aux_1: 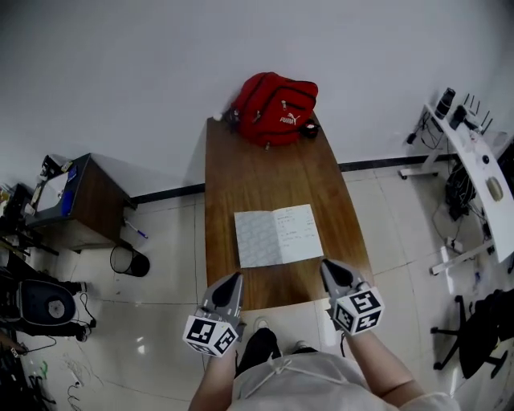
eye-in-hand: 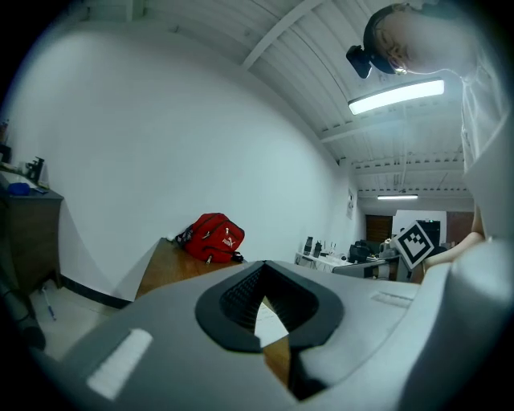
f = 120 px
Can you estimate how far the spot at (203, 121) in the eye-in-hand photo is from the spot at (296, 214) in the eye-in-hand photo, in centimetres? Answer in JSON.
{"value_cm": 143.5}

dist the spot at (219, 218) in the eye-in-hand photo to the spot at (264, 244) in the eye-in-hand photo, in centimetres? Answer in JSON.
{"value_cm": 63.4}

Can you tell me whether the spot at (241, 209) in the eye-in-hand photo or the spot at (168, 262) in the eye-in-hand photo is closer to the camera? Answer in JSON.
{"value": "spot at (168, 262) in the eye-in-hand photo"}

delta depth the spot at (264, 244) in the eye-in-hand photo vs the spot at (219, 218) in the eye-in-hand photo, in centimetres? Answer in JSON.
{"value_cm": 44.0}

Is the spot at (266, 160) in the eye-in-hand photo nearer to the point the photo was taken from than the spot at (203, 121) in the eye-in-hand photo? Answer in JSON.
{"value": false}

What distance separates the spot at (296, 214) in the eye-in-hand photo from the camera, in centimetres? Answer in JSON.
{"value_cm": 153.0}

